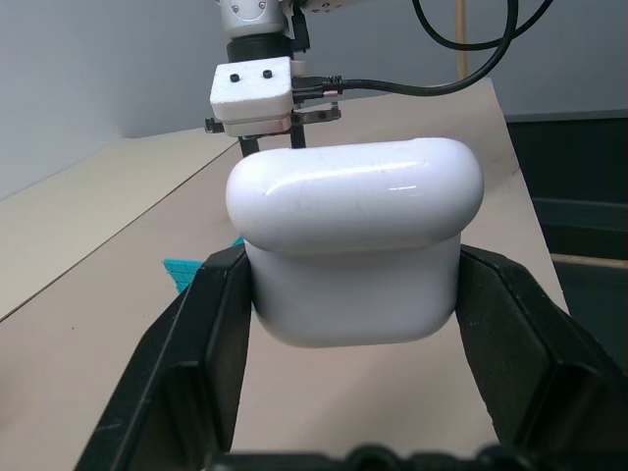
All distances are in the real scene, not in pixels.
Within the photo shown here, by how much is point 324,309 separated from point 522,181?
0.858ft

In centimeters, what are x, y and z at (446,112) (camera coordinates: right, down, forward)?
(16.8, -15.9, 48.5)

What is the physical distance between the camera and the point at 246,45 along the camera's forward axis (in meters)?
0.255

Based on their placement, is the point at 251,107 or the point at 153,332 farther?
the point at 251,107

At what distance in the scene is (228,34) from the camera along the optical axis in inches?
10.12

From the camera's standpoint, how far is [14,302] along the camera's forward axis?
307mm

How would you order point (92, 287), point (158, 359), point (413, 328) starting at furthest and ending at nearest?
point (92, 287), point (413, 328), point (158, 359)

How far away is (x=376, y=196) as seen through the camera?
0.071m

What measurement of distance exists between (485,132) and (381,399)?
1.090ft

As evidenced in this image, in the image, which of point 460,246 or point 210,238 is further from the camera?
point 210,238

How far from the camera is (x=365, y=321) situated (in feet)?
0.289

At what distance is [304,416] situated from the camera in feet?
0.502

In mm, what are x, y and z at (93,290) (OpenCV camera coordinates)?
(-170, 41, 295)

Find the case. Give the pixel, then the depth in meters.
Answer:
(354, 240), 0.075 meters

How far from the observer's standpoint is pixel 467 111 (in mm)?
468

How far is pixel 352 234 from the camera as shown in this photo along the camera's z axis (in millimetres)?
74

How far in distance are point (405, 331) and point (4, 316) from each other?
0.332 m

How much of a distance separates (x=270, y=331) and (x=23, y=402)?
192mm
